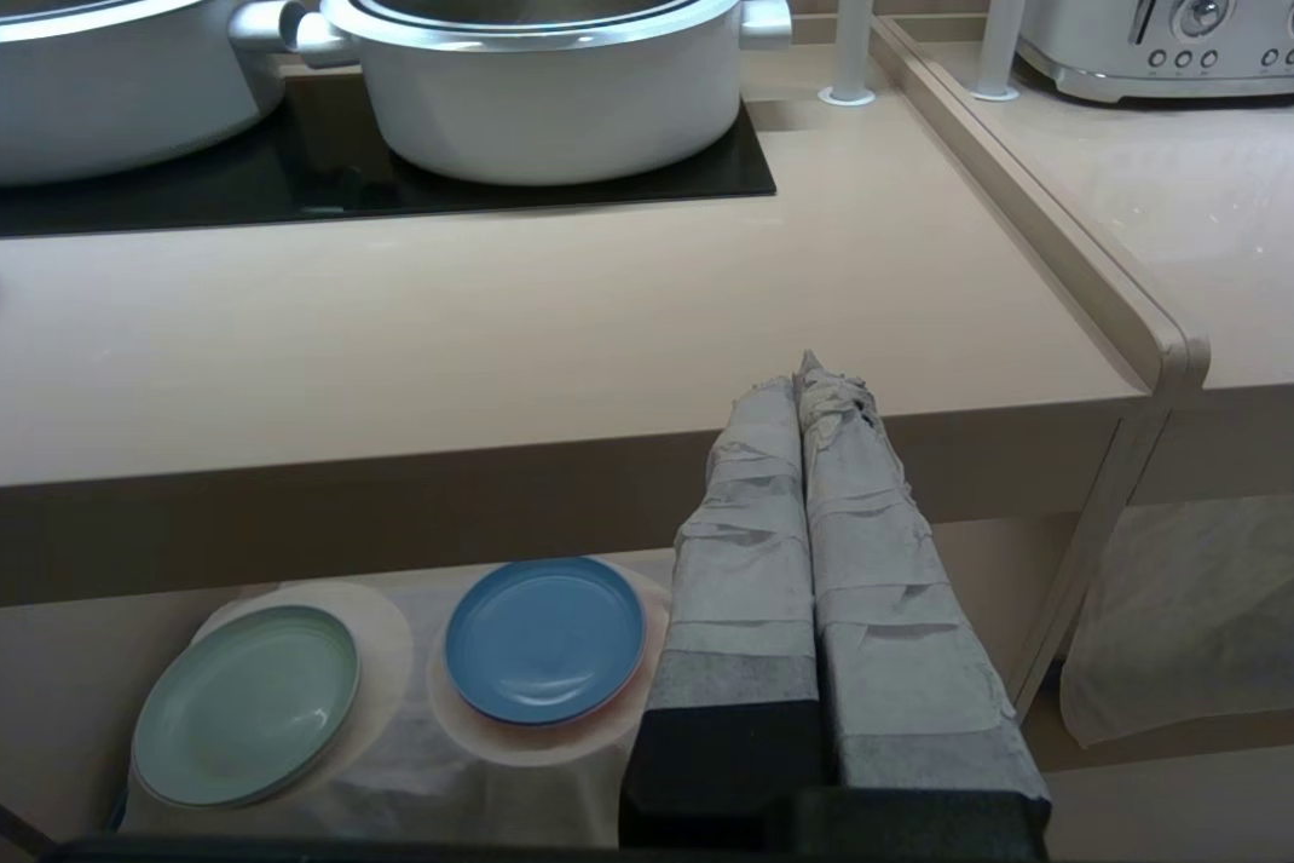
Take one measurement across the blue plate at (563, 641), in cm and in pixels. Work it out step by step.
Real span ≈ 18.8 cm
Endpoints: (446, 647), (644, 637)
Apparent span = sqrt((644 - 446)^2 + (647 - 637)^2) = 198 px
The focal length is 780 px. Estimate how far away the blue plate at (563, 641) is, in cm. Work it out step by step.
Distance = focal length * real span / apparent span = 780 * 18.8 / 198 = 74.1 cm
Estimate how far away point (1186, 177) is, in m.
0.625
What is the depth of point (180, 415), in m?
0.400
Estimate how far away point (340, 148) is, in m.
0.662
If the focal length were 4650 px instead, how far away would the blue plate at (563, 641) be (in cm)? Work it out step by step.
Distance = focal length * real span / apparent span = 4650 * 18.8 / 198 = 441.5 cm
